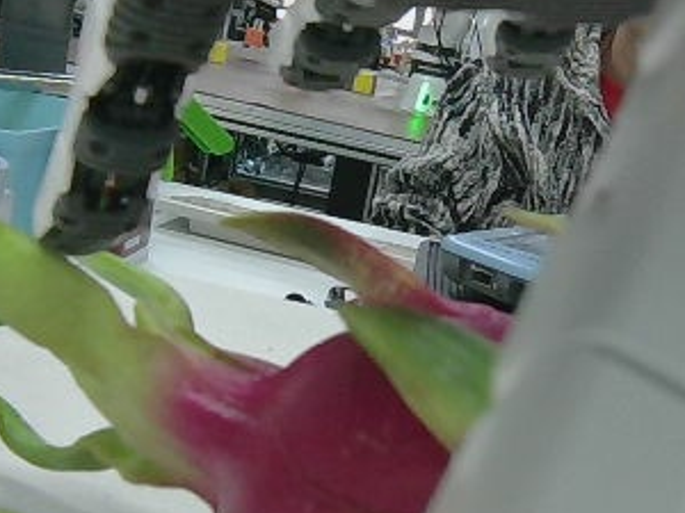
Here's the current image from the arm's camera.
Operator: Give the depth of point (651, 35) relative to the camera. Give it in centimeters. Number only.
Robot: 6.9
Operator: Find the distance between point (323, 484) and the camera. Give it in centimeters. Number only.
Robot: 16.1
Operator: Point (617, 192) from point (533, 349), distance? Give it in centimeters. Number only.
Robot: 1.1
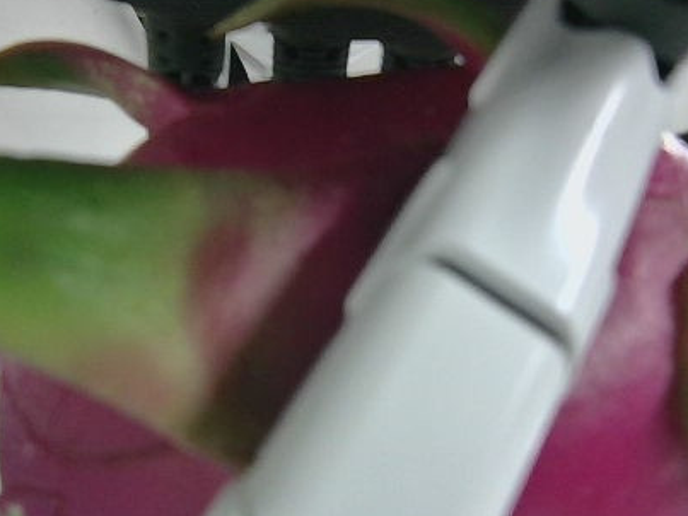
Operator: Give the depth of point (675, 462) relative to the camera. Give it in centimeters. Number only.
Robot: 8.4
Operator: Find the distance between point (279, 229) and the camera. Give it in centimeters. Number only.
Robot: 8.2
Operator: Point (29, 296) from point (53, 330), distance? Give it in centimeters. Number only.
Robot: 0.4
